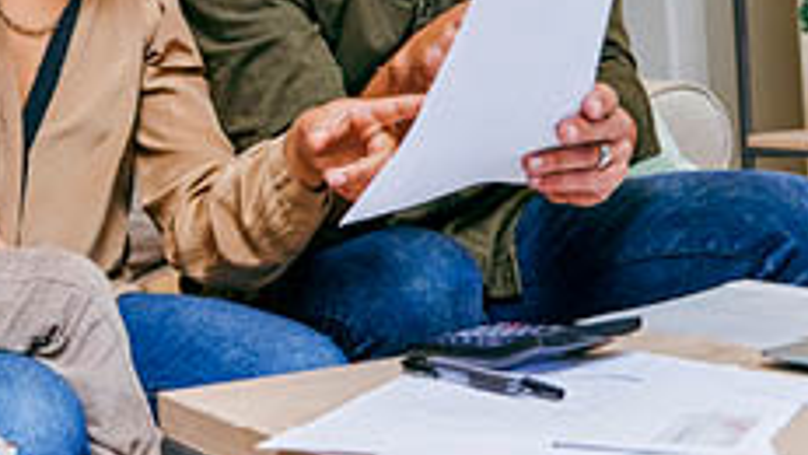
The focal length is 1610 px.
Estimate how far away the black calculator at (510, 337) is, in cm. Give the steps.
Edges: (408, 353), (631, 334)
Actual span ≈ 13.9 cm
Span in the image = √((631 − 408)² + (353 − 334)²) = 224 px
Depth = focal length × actual span ÷ span in the image = 1610 × 13.9 ÷ 224 = 99.9 cm
